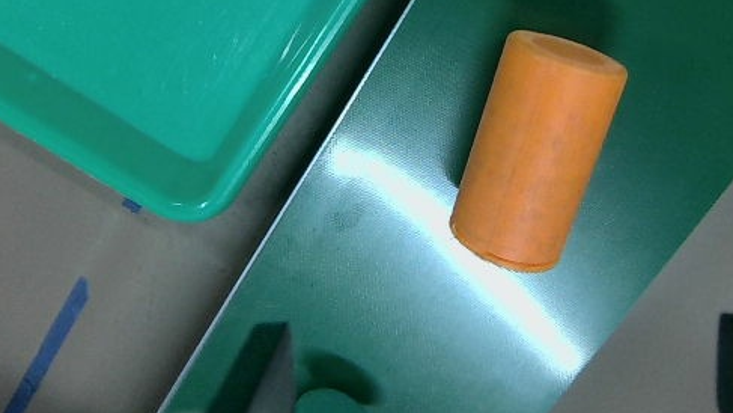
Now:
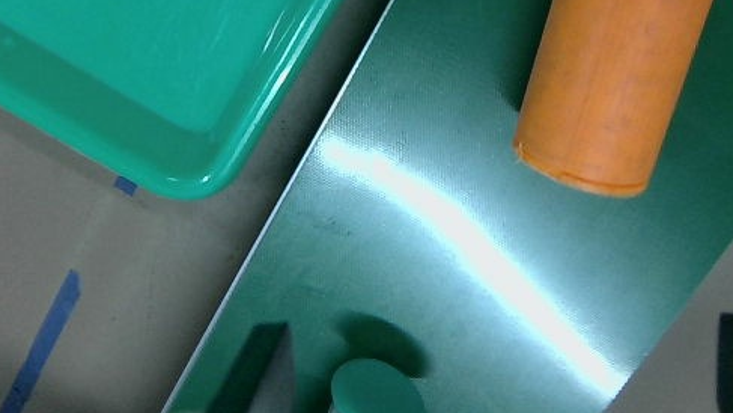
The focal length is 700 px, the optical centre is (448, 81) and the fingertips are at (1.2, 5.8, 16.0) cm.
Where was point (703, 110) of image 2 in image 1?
[615, 194]
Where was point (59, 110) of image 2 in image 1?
[76, 140]
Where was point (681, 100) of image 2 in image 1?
[585, 197]
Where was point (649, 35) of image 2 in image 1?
[556, 148]
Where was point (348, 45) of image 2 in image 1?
[333, 94]
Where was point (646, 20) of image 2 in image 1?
[553, 136]
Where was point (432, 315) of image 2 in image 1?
[384, 353]
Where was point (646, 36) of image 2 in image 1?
[553, 149]
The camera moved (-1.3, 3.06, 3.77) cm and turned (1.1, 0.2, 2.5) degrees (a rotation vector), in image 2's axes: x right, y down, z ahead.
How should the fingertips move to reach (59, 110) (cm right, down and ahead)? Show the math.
Match in image 1: (76, 140)
Lens distortion: small
With the camera's turn undone = (76, 140) rotated by (-1.1, -0.2, -2.5) degrees = (75, 170)
Shift in y = 170 - 110 = 60 px
Pixels from centre = 170 - 81 = 89 px
Depth = (focal length · move down - pixels from centre · move ahead) / shift = (700 · 3.06 - 89 · 3.77) / 60 = (2142 - 335.53) / 60 = 1806.47 / 60 = 30.1 cm
Right of the camera = (x - centre x) · depth / focal length = (59 - 448) · 30.1 / 700 = -16.7 cm
Down from the camera = (y - centre y) · depth / focal length = (110 - 81) · 30.1 / 700 = 1.2 cm
From the fingertips = (right, down, depth) - fingertips = (-16.7, 1.2, 30.1) - (1.2, 5.8, 16.0) = (-17.9, -4.6, 14.1) cm
Is that point where the fingertips would close? no
